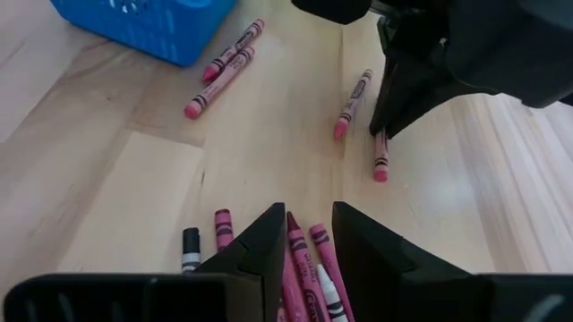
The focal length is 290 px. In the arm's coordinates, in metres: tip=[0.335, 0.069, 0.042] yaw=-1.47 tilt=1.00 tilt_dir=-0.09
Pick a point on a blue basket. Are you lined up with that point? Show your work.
Blue basket: at (148, 26)
Spot straight below the gripper: (274, 255)
Gap right in the picture ≈ -0.093 m
Gap up in the picture ≈ 0.123 m
Picture right, in the arm's axes = (cos(yaw), sin(yaw)) = (cos(-1.47), sin(-1.47)) = (0.101, -0.995)
Picture up, in the arm's axes = (-sin(yaw), cos(yaw)) = (0.995, 0.101)
Move = gap right × picture right + gap up × picture up = -0.093 × (0.101, -0.995) + 0.123 × (0.995, 0.101) = (0.113, 0.105) m
New position = tip + move = (0.335, 0.069) + (0.113, 0.105) = (0.448, 0.174) m
Distance to move = √(0.113² + 0.105²) = 0.154 m
Lined up (within 0.02 m)? 0.154 ≥ 0.02, so no
